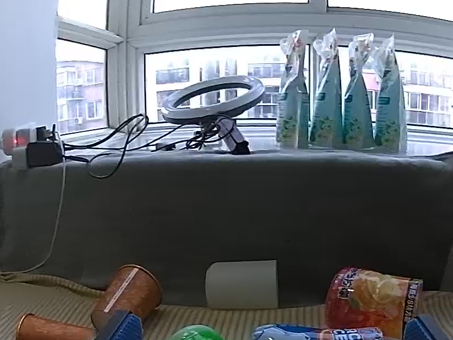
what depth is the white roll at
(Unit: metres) 0.461
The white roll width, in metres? 0.065
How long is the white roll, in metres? 0.100
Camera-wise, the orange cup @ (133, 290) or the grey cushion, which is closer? orange cup
